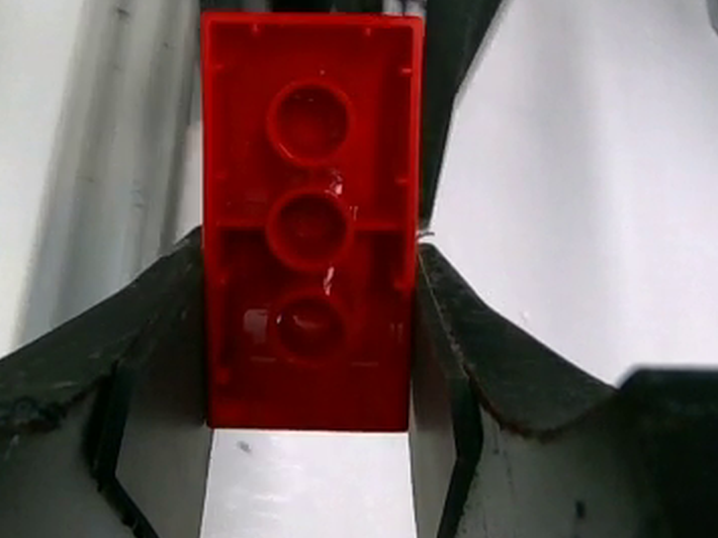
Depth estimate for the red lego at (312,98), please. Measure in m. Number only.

0.115

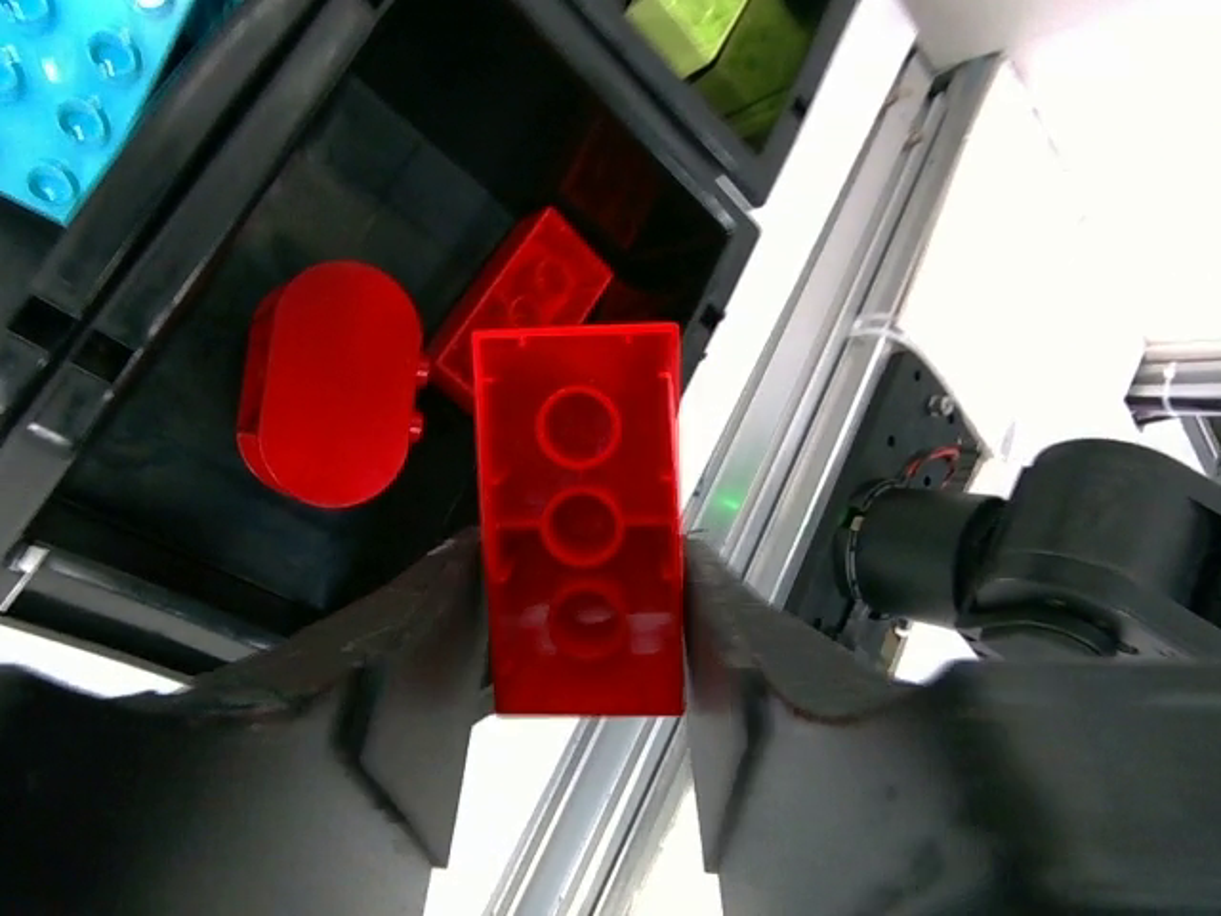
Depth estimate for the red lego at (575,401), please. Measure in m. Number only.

0.116

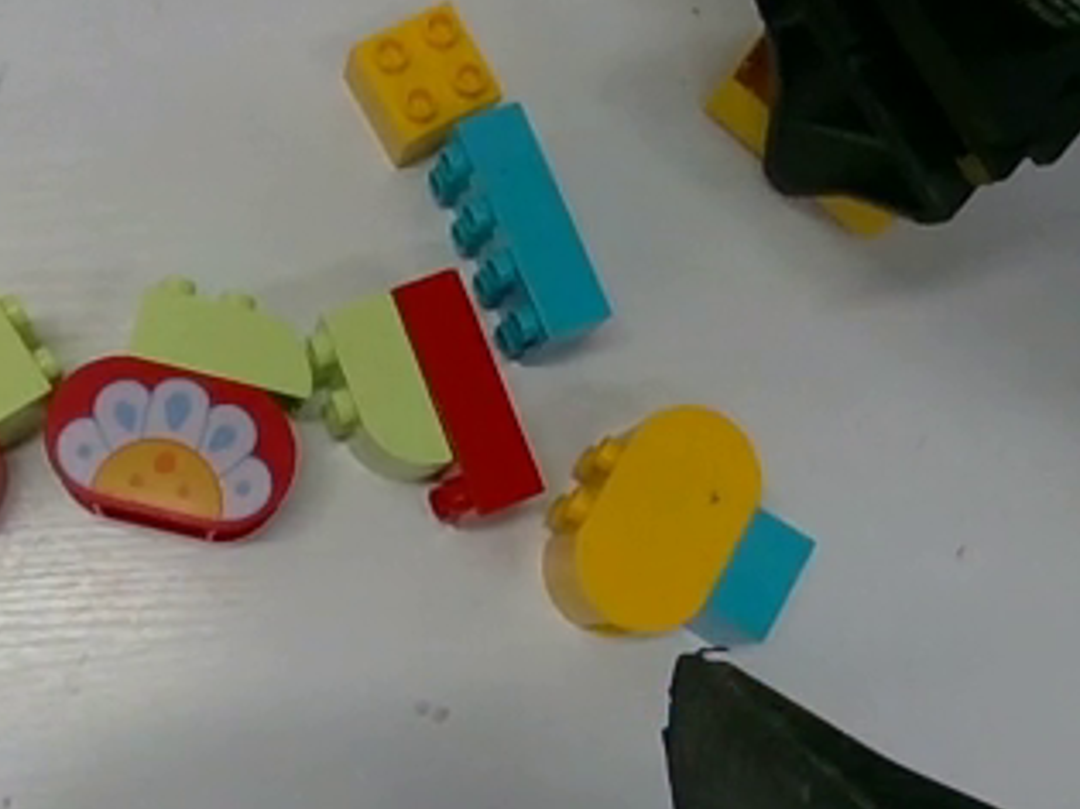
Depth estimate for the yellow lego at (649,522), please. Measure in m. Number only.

0.351

